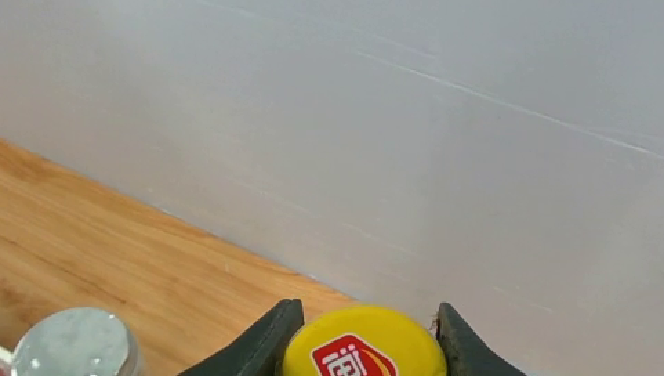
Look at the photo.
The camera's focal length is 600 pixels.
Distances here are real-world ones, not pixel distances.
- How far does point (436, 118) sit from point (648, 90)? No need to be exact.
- The segment joining point (648, 90) and point (436, 118) has a length of 12 cm.
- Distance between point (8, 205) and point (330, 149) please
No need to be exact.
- From point (8, 205) to point (330, 149) it is 35 cm.
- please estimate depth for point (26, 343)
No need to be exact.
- Measured from the camera, point (26, 343) is 31 cm away.
